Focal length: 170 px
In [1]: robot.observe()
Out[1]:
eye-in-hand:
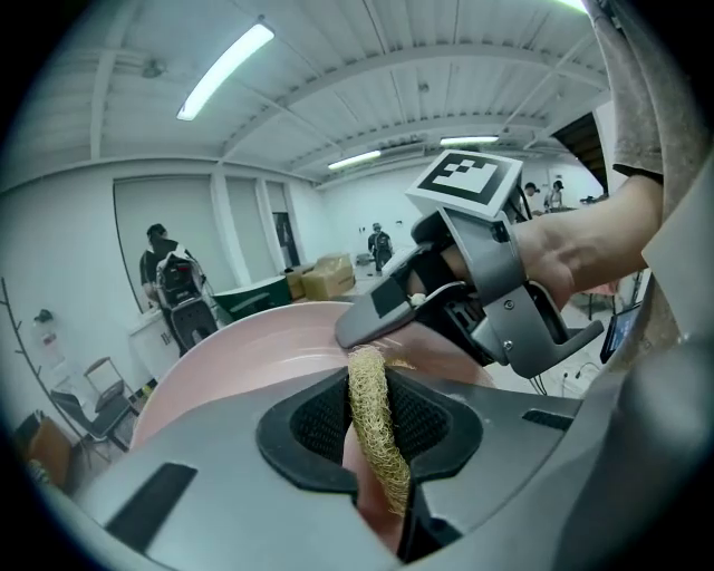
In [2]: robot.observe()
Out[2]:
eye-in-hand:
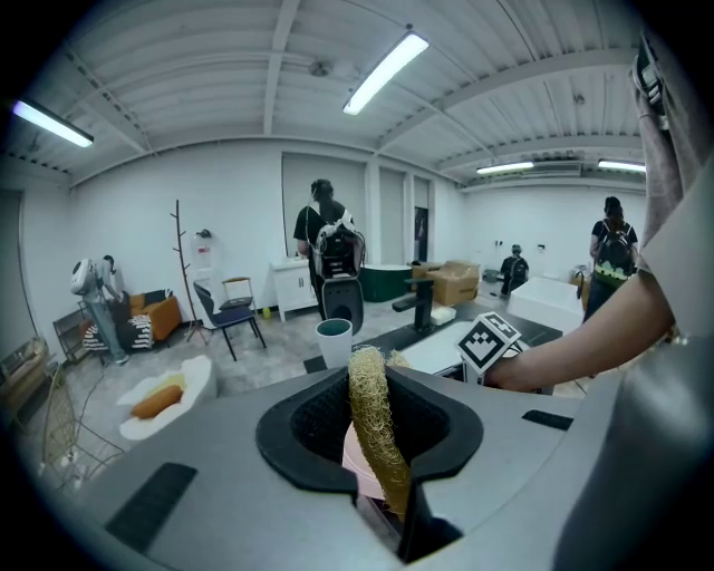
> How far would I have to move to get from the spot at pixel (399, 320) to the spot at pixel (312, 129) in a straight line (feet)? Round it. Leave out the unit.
10
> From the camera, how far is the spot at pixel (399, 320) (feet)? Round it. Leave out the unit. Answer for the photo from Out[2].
7
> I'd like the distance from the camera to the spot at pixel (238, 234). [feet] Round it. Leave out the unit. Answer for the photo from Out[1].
8
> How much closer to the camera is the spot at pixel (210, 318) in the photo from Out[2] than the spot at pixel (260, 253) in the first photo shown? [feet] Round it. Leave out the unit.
6
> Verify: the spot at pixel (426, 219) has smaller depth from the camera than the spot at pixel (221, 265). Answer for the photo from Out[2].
no
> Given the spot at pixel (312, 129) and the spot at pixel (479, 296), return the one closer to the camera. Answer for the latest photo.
spot at pixel (312, 129)
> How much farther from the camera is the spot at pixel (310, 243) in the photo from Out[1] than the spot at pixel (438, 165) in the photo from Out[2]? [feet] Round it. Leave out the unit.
3
